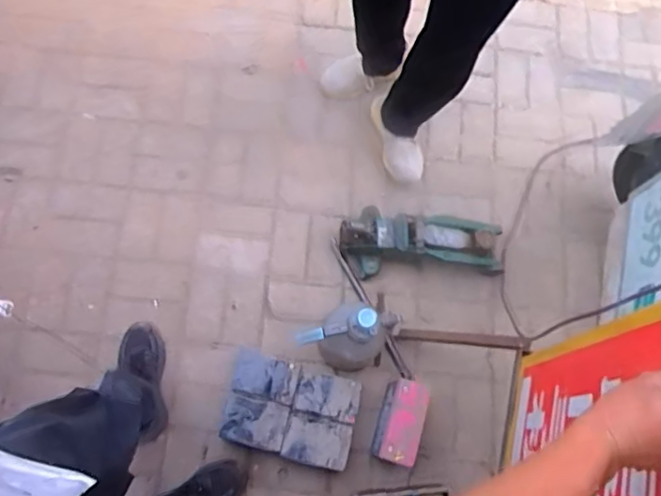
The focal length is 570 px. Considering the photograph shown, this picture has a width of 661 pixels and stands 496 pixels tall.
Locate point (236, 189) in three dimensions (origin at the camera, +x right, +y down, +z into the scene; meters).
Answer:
(-0.253, -0.157, 1.522)

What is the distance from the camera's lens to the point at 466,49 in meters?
1.175

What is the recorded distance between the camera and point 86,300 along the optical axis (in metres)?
1.402

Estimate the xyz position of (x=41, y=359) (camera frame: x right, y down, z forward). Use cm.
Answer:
(-69.6, 26.8, 136.7)

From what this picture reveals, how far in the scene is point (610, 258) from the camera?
3.820 feet

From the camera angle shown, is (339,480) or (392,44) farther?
(392,44)

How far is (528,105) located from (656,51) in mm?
448

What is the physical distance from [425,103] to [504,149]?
0.368 meters

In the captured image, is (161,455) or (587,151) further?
(587,151)

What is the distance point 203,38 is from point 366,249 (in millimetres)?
815

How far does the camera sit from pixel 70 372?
4.527ft

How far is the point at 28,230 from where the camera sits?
1.479m

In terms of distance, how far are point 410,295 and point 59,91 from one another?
3.585ft

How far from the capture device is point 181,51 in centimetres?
164.2

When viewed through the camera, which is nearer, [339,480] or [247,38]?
[339,480]

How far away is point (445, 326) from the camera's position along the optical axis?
1.420 meters

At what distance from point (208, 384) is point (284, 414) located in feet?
0.715

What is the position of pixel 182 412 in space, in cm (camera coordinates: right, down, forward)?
(-35.2, 39.1, 134.9)

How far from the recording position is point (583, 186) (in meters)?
1.614

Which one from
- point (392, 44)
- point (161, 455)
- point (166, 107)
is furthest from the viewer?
point (166, 107)

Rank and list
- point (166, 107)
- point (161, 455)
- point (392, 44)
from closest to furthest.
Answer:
point (161, 455) < point (392, 44) < point (166, 107)

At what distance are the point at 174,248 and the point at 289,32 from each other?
0.733 m

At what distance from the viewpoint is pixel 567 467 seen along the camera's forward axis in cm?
44.2
